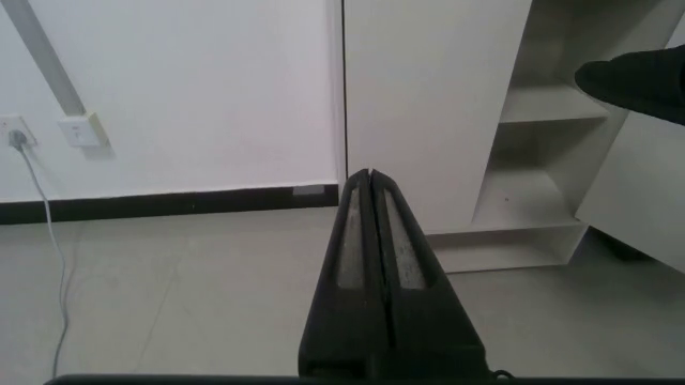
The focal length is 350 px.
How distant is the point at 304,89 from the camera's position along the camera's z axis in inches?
29.78

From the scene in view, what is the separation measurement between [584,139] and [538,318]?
1.217 feet

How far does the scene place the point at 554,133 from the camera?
758mm

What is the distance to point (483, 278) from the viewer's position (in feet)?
2.563

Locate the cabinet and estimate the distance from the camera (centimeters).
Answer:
[428, 107], 52.5 centimeters

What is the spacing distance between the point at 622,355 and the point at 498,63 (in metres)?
0.606

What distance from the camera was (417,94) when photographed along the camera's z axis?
51.2 cm

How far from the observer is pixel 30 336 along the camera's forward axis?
0.684m

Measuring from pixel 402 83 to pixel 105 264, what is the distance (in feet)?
2.553

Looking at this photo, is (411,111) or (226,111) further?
(226,111)

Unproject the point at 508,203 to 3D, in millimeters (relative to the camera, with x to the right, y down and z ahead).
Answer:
(360, 16, 737)

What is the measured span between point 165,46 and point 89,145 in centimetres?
29.5

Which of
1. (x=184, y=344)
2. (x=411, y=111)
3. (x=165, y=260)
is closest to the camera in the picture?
(x=411, y=111)

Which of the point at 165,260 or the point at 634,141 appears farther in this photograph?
the point at 165,260

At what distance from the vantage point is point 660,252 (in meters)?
0.599

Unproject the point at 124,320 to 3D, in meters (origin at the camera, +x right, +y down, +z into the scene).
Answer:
(-0.443, 0.256, 0.706)

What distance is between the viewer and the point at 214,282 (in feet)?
2.522

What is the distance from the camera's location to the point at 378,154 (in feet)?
1.866
